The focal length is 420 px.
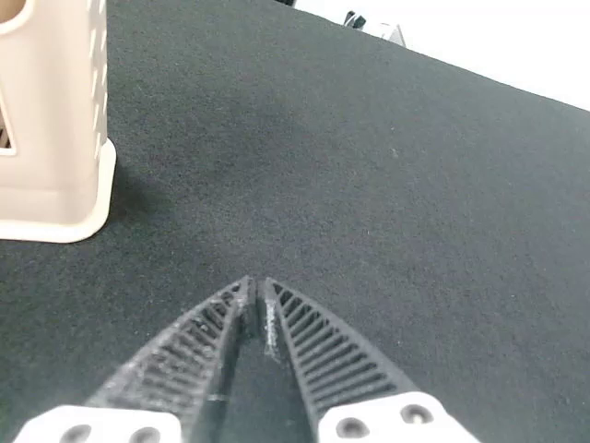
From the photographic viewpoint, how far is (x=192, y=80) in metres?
0.27

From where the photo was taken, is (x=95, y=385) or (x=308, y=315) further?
(x=95, y=385)

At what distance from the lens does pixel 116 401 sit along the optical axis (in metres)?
0.08

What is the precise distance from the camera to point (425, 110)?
32.7 centimetres

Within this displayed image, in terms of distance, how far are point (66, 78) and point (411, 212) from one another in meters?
0.20

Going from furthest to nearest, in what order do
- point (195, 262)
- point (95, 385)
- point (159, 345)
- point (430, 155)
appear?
1. point (430, 155)
2. point (195, 262)
3. point (95, 385)
4. point (159, 345)

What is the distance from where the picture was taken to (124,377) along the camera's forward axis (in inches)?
3.51

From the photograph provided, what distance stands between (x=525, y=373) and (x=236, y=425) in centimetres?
15.2

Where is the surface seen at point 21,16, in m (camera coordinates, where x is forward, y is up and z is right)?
(0.107, 0.051, -0.069)

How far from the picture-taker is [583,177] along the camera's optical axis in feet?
1.12

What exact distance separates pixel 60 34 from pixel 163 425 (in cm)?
10.5

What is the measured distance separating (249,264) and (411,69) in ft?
0.80

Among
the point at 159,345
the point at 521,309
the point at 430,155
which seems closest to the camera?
the point at 159,345

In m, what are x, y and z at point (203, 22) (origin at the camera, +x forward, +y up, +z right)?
(0.306, 0.140, -0.063)

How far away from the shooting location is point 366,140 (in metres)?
0.28

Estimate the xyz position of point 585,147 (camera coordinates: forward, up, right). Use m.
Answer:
(0.369, 0.060, 0.261)

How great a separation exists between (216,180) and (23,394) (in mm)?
127

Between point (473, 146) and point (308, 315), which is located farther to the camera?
point (473, 146)

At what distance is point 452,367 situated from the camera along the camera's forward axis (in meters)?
0.21

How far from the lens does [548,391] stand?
0.22m

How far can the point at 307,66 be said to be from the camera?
12.34 inches

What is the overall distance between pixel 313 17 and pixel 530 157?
0.691 feet

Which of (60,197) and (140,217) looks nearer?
(60,197)
